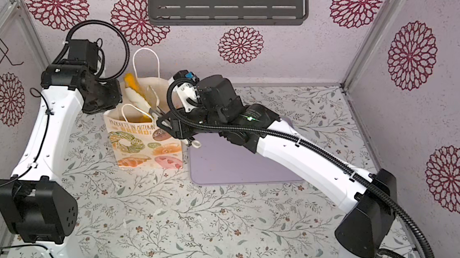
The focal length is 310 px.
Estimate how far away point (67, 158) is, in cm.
102.9
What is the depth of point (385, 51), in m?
1.059
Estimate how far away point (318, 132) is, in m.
1.095
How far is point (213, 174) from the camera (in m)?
0.983
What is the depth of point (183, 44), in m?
1.137
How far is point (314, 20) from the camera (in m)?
1.070
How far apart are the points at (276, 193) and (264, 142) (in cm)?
47.5
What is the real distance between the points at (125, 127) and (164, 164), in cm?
24.0
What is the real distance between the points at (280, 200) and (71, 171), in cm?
66.7
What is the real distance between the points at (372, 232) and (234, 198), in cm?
51.4
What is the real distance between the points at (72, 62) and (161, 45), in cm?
54.6
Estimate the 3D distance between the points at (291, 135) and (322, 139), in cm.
62.4
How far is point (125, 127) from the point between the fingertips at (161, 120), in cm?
11.6
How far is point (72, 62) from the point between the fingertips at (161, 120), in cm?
24.7
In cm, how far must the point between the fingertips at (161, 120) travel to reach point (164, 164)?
27.8
